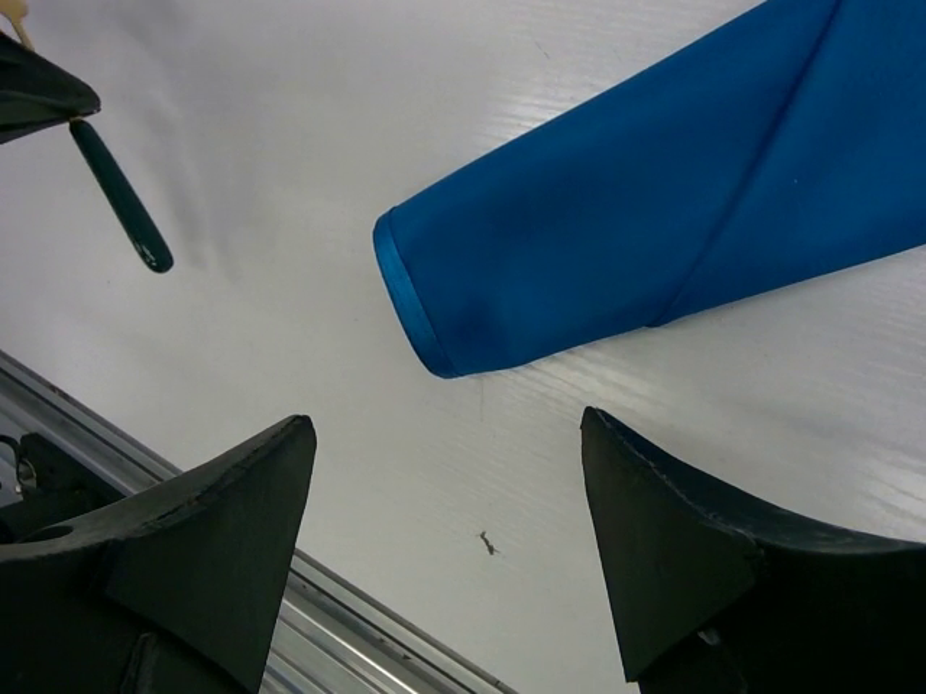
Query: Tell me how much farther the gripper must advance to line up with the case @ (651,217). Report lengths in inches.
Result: 3.1 in
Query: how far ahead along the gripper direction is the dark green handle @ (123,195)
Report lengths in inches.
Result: 6.3 in
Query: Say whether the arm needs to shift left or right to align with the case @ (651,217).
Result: right
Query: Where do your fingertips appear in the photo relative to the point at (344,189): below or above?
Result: below
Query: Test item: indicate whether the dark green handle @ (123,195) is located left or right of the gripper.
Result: left
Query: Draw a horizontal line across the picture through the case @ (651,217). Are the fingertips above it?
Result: no
